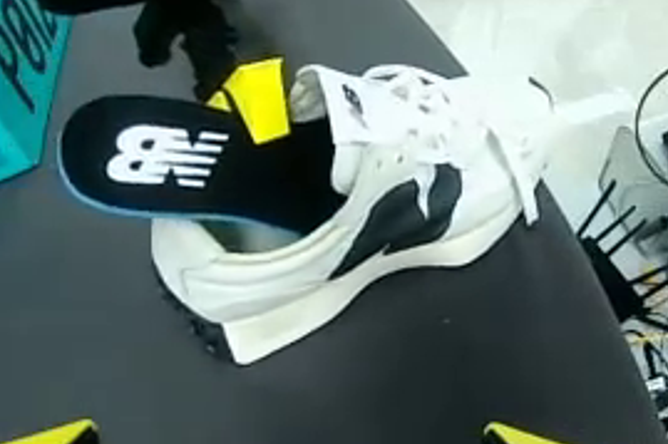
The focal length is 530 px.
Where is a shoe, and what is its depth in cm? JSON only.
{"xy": [438, 162], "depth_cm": 28.0}
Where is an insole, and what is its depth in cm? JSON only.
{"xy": [140, 157], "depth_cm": 22.8}
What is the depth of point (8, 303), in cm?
38.1
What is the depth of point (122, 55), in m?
0.542
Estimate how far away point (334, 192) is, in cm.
27.1
